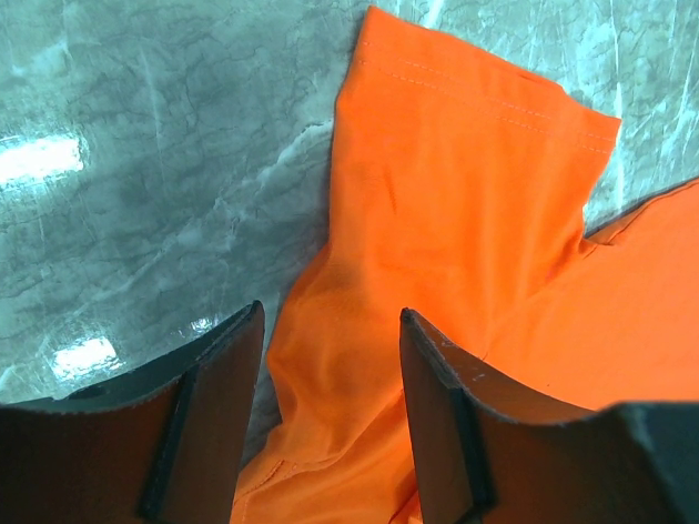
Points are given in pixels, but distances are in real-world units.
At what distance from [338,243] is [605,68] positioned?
0.582 feet

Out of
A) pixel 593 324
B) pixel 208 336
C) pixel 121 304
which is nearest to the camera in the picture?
pixel 208 336

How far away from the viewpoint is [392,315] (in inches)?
7.96

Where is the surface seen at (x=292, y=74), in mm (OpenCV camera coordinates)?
(-21, -68, 159)

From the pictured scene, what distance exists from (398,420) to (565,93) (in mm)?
176

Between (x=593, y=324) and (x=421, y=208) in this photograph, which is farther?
(x=593, y=324)

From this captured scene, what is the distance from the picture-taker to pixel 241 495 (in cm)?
18.6

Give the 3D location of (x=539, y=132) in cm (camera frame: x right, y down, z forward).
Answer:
(9.1, -6.2, 20.7)

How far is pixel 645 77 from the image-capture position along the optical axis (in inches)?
9.60

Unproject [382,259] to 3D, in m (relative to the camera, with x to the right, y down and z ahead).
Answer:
(0.014, -0.001, 0.191)

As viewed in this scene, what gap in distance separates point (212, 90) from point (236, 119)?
0.040 feet

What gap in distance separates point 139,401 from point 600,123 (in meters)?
0.235

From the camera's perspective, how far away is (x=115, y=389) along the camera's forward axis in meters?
0.076

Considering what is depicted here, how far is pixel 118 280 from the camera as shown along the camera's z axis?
15.1 cm

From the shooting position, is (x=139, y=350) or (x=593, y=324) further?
(x=593, y=324)

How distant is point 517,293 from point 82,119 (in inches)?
8.23

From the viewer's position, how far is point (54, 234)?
0.456 ft

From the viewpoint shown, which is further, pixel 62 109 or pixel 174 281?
pixel 174 281

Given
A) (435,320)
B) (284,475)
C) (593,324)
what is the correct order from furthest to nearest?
(593,324), (435,320), (284,475)

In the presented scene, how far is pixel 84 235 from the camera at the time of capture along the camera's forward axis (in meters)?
0.143

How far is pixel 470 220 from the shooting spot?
208 mm

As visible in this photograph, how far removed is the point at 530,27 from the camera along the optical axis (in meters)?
0.200

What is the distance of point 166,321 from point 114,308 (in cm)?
1.8
